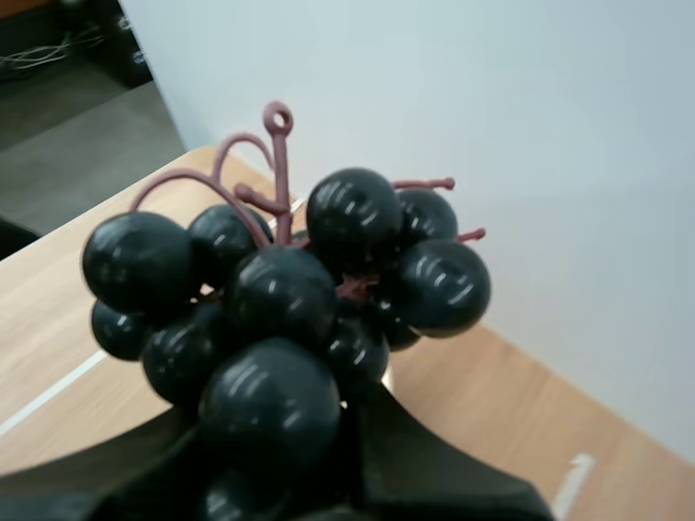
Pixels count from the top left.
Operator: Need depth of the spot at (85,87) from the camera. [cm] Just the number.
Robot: 230.5
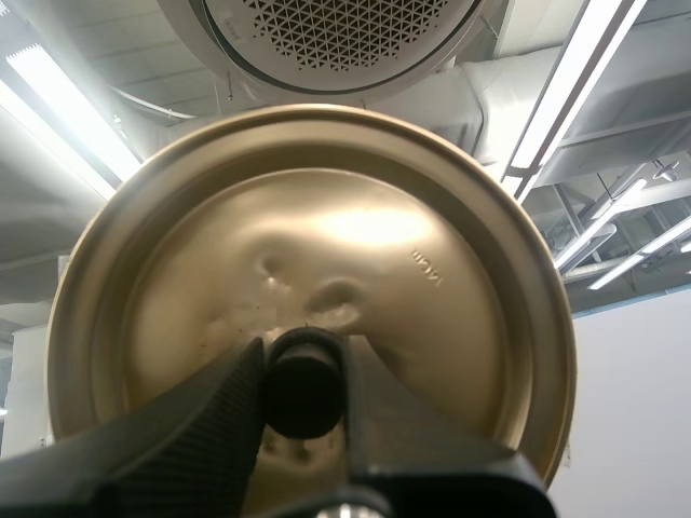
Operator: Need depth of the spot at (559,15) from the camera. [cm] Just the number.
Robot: 215.4
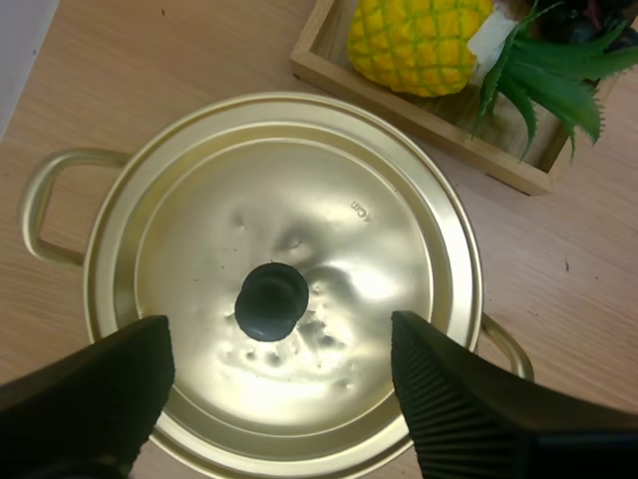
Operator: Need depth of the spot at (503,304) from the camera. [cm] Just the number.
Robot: 23.7
